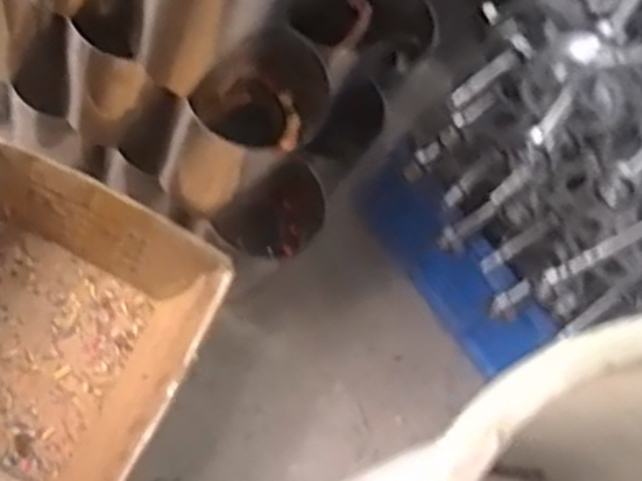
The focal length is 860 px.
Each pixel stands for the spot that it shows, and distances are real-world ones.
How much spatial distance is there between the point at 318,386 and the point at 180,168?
303 mm

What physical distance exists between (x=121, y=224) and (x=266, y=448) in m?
0.29

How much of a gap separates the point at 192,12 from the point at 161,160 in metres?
0.21

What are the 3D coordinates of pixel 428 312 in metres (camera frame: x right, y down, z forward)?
(0.106, 0.079, 0.993)

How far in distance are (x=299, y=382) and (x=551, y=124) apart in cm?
38.8

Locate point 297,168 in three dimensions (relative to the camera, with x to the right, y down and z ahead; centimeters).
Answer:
(-3.1, -7.7, 94.4)

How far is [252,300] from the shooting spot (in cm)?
101.8

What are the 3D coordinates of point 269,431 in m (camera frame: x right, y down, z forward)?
(-0.059, 0.203, 0.928)

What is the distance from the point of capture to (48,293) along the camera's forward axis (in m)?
0.89

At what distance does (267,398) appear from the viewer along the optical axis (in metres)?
0.94

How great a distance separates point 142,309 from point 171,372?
0.486ft

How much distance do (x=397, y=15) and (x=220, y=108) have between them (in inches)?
8.44

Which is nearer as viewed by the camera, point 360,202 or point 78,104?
point 78,104

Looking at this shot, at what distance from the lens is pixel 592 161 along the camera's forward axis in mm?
796

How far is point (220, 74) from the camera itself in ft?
2.30

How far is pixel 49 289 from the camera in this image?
2.929 feet

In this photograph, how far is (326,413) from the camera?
0.95 metres

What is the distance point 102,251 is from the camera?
0.89 metres

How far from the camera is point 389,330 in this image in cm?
99.2
